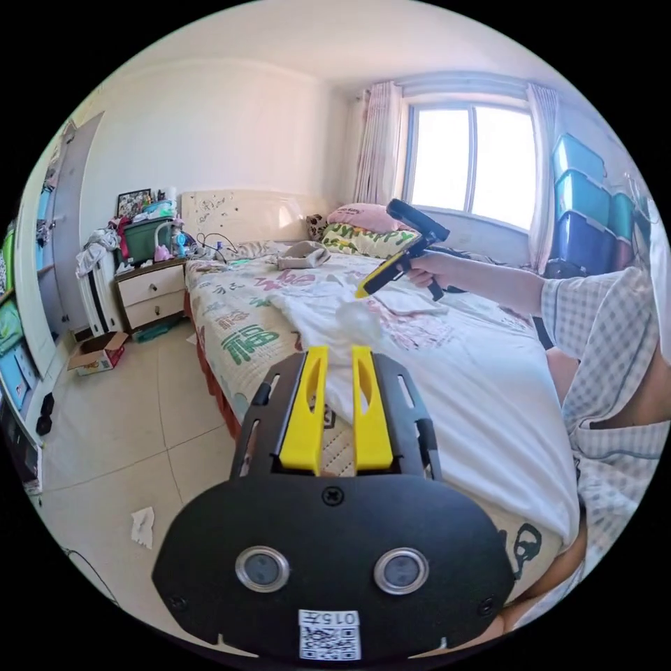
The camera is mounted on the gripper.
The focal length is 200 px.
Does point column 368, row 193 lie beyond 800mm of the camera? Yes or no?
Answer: Yes.
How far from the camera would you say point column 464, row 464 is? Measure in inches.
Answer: 5.4
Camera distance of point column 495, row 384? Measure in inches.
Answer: 9.7
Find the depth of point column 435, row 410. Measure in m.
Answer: 0.205
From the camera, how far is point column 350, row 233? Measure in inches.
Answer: 66.0
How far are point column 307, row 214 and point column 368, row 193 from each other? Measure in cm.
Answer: 77.8
